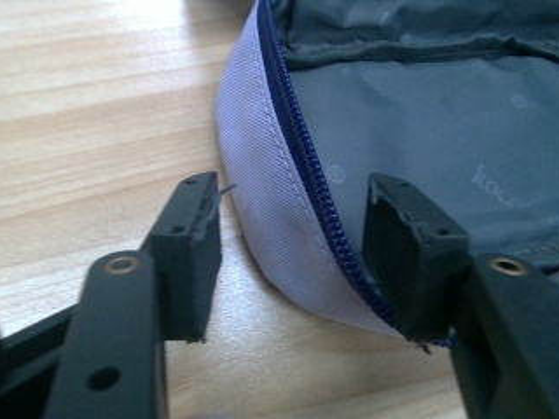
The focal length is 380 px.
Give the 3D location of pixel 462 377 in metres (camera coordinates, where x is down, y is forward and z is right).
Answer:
(0.031, 0.071, 0.034)

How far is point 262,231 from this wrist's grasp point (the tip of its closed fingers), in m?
0.01

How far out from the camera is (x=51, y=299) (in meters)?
0.10

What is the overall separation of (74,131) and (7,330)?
0.212ft

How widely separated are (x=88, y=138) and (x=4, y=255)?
0.04 m

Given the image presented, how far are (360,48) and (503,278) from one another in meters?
0.12

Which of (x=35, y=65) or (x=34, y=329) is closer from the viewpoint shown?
(x=34, y=329)

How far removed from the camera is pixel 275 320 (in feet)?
0.37

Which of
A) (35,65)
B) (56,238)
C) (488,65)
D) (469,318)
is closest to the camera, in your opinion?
(469,318)

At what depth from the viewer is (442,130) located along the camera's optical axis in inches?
5.78

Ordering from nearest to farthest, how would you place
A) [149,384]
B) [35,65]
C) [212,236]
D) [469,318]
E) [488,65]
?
[149,384]
[469,318]
[212,236]
[35,65]
[488,65]

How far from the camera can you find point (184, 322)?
0.08m

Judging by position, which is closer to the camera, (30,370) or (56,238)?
(30,370)

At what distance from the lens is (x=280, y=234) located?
10.3 cm

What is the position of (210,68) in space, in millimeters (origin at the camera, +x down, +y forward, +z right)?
(-55, 147, -27)

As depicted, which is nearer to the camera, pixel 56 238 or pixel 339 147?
pixel 56 238

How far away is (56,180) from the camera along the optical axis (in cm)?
11.8

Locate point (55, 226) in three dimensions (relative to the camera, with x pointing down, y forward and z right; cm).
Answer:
(0.5, 11.2, -6.8)

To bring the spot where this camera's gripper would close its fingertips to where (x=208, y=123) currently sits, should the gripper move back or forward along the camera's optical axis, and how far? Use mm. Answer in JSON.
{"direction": "forward", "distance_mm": 29}

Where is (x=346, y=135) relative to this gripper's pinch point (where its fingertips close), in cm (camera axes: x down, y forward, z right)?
(-2.2, 2.9, 2.2)

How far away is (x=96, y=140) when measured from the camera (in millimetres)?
126

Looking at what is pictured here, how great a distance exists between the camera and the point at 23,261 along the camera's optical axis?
10.7cm

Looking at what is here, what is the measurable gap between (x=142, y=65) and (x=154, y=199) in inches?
2.23

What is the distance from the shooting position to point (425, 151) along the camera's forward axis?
0.461ft

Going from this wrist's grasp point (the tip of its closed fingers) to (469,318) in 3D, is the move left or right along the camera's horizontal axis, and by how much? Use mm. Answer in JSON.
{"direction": "right", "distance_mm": 33}

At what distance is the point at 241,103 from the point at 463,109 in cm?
9.6

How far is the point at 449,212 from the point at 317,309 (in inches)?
2.21
